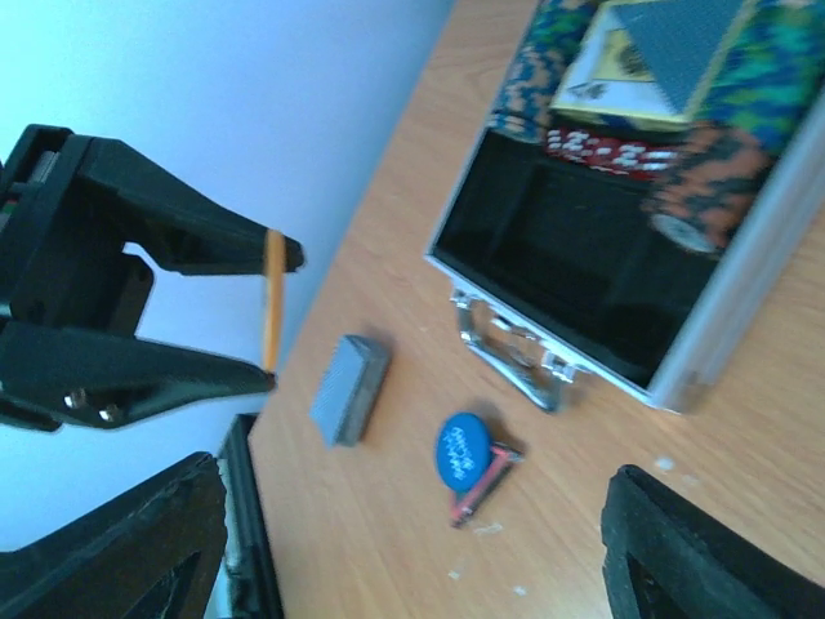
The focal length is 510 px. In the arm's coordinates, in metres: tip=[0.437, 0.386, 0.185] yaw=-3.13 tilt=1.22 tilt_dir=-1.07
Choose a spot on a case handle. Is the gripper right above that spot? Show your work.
Case handle: pixel (548, 396)
Where the gripper would land: (788, 525)
Gap right in the picture ≈ -0.093 m
Gap up in the picture ≈ 0.072 m
Picture right, in the arm's axes = (cos(yaw), sin(yaw)) = (cos(-3.13), sin(-3.13)) = (-1.000, -0.012)
Picture up, in the arm's axes = (-sin(yaw), cos(yaw)) = (0.012, -1.000)
Move = gap right · picture right + gap up · picture up = -0.093 · (-1.000, -0.012) + 0.072 · (0.012, -1.000) = (0.094, -0.071) m
Target = tip + move = (0.437, 0.386) + (0.094, -0.071) = (0.531, 0.315) m
Length of the move = √(0.094² + (-0.071)²) = 0.118 m
Lined up (within 0.02 m)? 0.118 ≥ 0.02, so no
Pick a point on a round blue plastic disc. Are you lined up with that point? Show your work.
Round blue plastic disc: pixel (462, 448)
Where the gripper would land: (788, 525)
Gap right in the picture ≈ -0.157 m
Gap up in the picture ≈ 0.055 m
Picture right, in the arm's axes = (cos(yaw), sin(yaw)) = (cos(-3.13), sin(-3.13)) = (-1.000, -0.012)
Picture up, in the arm's axes = (-sin(yaw), cos(yaw)) = (0.012, -1.000)
Move = gap right · picture right + gap up · picture up = -0.157 · (-1.000, -0.012) + 0.055 · (0.012, -1.000) = (0.158, -0.053) m
Target = tip + move = (0.437, 0.386) + (0.158, -0.053) = (0.595, 0.333) m
Length of the move = √(0.158² + (-0.053)²) = 0.167 m
Lined up (within 0.02 m)? 0.167 ≥ 0.02, so no
